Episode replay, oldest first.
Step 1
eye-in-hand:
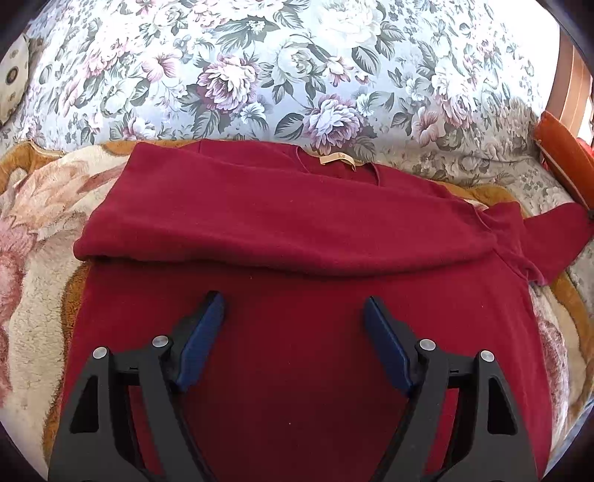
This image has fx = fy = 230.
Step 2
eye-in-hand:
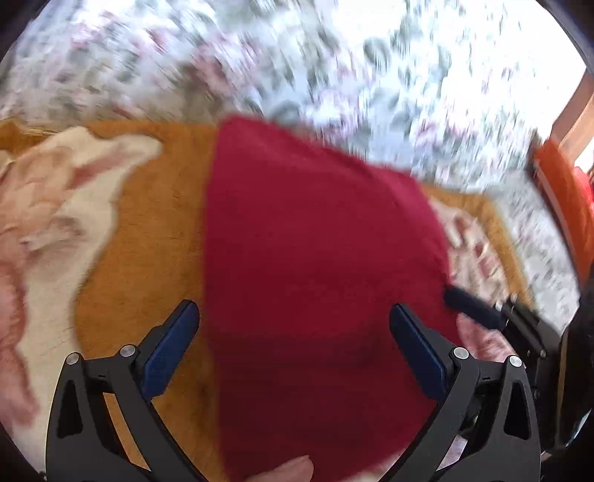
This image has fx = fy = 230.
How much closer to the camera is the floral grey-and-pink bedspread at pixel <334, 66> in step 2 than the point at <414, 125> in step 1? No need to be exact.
3 in
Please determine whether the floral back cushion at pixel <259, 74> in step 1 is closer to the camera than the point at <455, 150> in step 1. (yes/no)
yes
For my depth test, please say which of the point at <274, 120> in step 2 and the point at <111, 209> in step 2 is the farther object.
the point at <274, 120> in step 2
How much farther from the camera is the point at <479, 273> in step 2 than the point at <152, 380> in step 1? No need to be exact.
8 in
